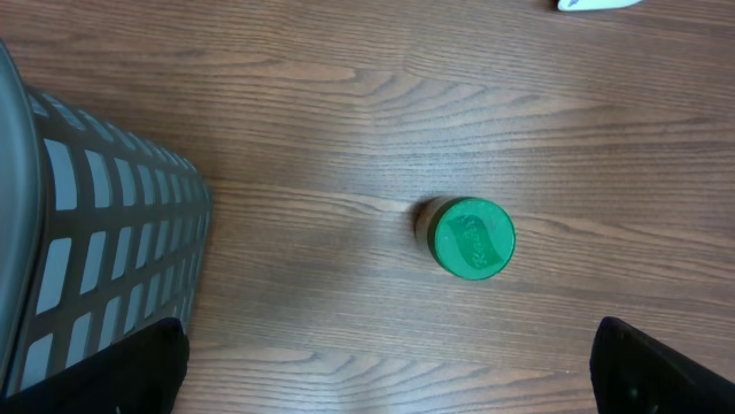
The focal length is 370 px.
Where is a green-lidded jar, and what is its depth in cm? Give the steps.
Position in the image: (465, 230)
Opposite edges: (453, 273), (478, 198)
Size in the image = sqrt((478 - 453)^2 + (273 - 198)^2) = 79 px
Actual size ≈ 6.2 cm
Depth = focal length * actual size / size in the image = 370 * 6.2 / 79 = 29.0 cm
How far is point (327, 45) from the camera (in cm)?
36.3
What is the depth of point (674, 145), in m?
0.386
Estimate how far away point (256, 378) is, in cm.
37.4
